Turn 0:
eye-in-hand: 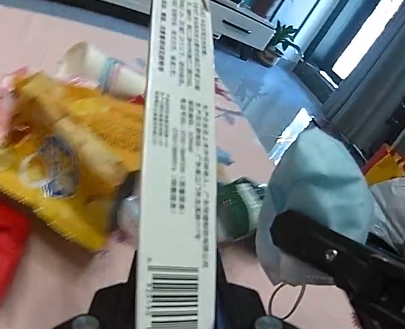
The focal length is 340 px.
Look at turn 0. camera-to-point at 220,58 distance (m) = 2.3
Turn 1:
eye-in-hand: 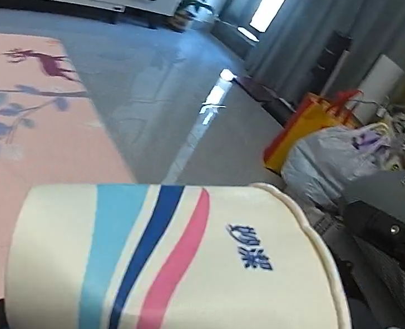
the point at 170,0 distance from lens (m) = 2.2
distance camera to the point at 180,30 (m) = 2.6
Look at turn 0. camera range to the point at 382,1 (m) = 2.6
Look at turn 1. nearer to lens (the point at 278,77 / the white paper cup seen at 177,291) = white paper cup seen at 177,291
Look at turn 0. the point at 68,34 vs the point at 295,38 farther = point at 295,38
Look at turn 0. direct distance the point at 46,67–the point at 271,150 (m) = 1.3
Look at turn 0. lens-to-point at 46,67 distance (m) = 0.4
